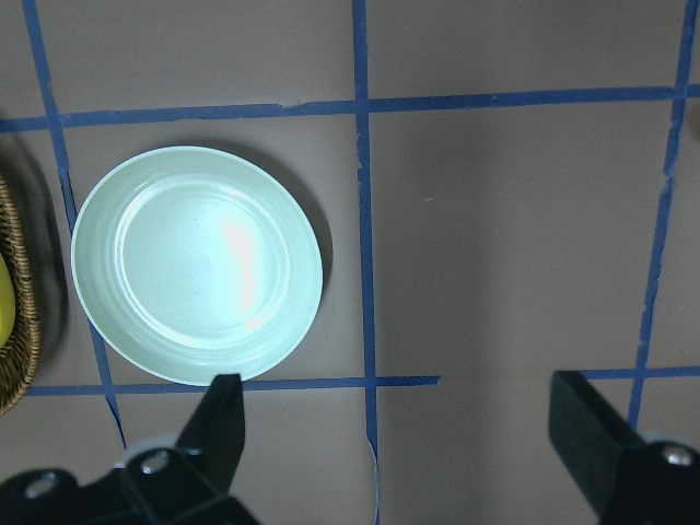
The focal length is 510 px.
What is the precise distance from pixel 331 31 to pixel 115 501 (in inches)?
13.83

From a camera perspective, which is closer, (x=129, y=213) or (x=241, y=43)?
(x=241, y=43)

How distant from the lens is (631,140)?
39.3cm

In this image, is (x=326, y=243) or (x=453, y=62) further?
(x=326, y=243)

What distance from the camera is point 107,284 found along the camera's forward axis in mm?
417

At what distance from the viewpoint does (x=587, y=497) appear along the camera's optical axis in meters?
0.12

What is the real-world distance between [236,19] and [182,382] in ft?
0.95

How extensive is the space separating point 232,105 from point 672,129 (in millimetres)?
337

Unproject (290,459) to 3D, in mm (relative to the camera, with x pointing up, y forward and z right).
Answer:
(-188, 484, -64)

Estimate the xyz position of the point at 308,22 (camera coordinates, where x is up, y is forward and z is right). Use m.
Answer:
(0.174, 0.371, -0.036)

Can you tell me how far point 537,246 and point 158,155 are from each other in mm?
305

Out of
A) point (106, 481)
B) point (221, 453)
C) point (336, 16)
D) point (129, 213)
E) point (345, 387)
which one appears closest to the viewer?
point (106, 481)

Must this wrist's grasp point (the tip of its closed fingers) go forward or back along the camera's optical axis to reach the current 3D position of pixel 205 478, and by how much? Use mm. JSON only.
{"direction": "back", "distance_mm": 57}

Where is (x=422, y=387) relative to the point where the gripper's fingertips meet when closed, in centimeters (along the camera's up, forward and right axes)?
(-7.5, 29.9, 4.6)

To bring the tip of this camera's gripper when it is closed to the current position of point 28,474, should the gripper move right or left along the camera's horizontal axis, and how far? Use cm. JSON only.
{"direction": "left", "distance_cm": 7.3}

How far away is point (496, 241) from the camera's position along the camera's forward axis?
41.7 cm

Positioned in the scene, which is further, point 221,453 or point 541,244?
point 541,244

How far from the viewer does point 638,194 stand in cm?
40.5

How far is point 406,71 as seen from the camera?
38.0 cm

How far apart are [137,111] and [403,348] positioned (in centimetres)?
28.8

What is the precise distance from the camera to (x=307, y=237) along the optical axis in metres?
0.40

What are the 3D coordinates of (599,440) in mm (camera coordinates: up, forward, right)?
(-40, 114, 54)

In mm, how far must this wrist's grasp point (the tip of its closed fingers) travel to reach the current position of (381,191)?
265

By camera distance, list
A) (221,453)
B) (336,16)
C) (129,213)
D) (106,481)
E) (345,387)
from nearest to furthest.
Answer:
(106,481) < (221,453) < (336,16) < (129,213) < (345,387)

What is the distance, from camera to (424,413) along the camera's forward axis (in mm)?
467

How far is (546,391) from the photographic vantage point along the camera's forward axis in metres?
0.46

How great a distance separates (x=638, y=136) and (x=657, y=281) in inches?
4.87
